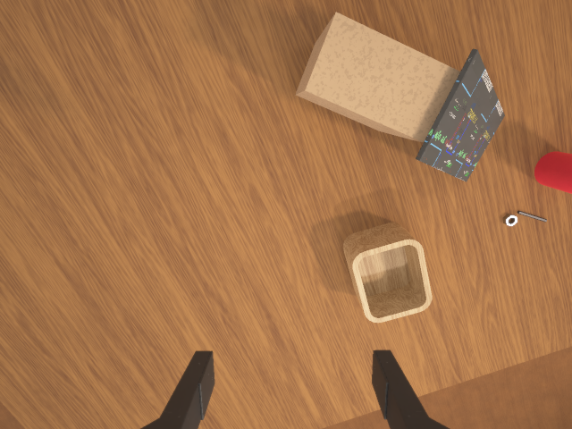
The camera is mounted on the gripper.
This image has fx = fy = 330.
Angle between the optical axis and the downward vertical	19 degrees
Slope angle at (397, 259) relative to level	0 degrees
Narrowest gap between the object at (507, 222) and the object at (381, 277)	0.120 meters
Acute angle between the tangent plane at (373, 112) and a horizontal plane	0 degrees
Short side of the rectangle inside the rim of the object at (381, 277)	0.066 meters
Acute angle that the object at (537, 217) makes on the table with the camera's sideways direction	17 degrees
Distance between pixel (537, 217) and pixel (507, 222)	0.040 meters
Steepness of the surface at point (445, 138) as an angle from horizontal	46 degrees
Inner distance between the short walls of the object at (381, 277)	0.083 meters
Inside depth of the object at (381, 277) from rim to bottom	0.047 meters
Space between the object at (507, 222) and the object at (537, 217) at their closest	0.005 meters
